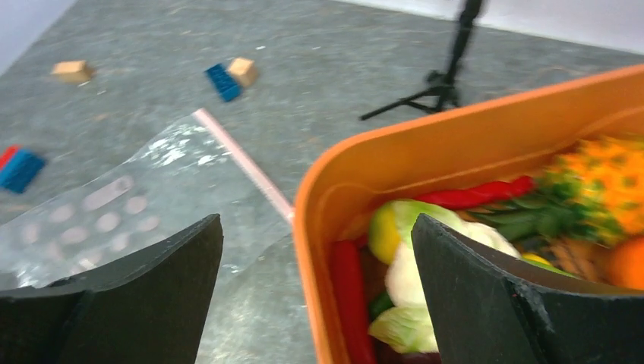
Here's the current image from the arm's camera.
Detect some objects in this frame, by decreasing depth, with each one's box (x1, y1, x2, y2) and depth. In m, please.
1. wooden block: [51, 61, 94, 83]; 0.563 m
2. blue block: [205, 64, 242, 102]; 0.510 m
3. wooden block: [227, 58, 258, 87]; 0.509 m
4. blue block: [0, 149, 46, 193]; 0.482 m
5. clear plastic bag: [0, 116, 290, 290]; 0.474 m
6. black tripod: [360, 0, 483, 121]; 0.403 m
7. red chili pepper: [414, 176, 535, 209]; 0.361 m
8. red chili pepper: [330, 240, 377, 364]; 0.333 m
9. yellow lemon: [368, 203, 401, 265]; 0.310 m
10. orange plastic bin: [293, 65, 644, 364]; 0.309 m
11. orange fruit: [606, 237, 644, 290]; 0.299 m
12. toy cauliflower: [368, 199, 520, 353]; 0.263 m

